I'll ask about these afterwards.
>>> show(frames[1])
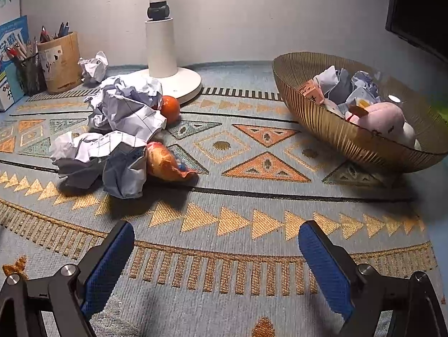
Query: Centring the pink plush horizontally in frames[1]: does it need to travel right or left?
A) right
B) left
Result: B
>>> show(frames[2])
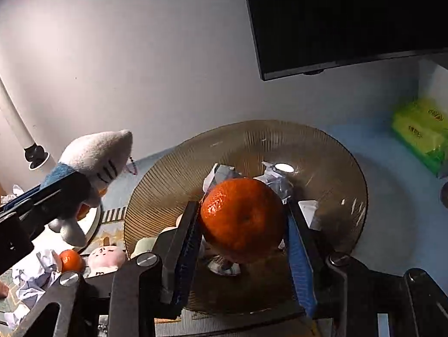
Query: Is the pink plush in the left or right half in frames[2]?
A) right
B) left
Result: B
